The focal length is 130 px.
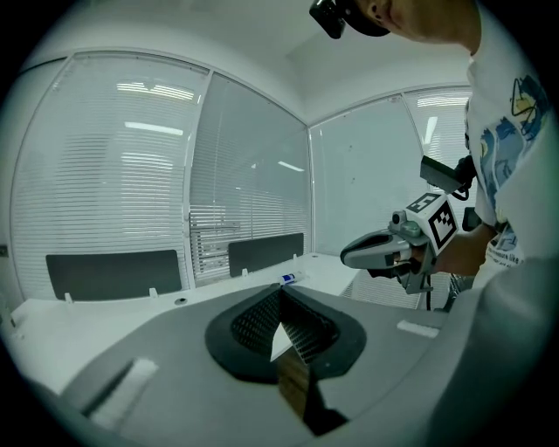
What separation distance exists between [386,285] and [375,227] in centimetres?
56.0

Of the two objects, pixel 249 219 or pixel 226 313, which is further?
pixel 249 219

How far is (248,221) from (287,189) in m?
0.53

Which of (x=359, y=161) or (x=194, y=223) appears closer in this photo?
(x=194, y=223)

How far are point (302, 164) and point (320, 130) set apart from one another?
525 mm

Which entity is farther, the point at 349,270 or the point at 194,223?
the point at 349,270

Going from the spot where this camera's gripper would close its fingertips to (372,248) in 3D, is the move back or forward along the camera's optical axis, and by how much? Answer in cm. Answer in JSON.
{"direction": "forward", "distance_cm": 6.5}

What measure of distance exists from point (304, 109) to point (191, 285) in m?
2.29

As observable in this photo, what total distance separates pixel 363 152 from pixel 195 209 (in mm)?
1494

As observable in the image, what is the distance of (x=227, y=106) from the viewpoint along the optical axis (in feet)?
2.63

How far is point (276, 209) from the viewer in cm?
113.8

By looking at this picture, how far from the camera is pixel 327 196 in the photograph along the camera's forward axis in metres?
1.38

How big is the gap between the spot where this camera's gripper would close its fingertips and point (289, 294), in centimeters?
2.0

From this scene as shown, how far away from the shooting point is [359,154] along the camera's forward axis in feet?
3.63

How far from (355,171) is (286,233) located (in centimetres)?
91.4

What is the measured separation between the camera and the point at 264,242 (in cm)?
98.1

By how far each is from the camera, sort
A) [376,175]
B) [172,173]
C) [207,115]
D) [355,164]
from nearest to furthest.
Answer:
[172,173], [207,115], [376,175], [355,164]

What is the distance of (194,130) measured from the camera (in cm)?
65.0

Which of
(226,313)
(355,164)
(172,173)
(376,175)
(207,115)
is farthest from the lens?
(355,164)

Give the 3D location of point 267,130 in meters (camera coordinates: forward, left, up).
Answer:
(1.079, 0.109, 0.841)

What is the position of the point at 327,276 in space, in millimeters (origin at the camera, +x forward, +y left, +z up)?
(826, -321, -373)

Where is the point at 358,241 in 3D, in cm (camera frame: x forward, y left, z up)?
(21.6, -14.2, -3.6)

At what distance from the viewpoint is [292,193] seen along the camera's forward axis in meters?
1.28

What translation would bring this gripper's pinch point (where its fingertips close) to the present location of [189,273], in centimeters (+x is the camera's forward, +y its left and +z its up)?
(52.5, 51.4, -24.4)

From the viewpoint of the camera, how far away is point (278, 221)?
1148 millimetres

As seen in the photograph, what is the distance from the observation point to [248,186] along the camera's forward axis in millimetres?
950

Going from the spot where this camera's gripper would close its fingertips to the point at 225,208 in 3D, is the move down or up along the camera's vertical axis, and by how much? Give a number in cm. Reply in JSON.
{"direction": "up", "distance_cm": 13.9}
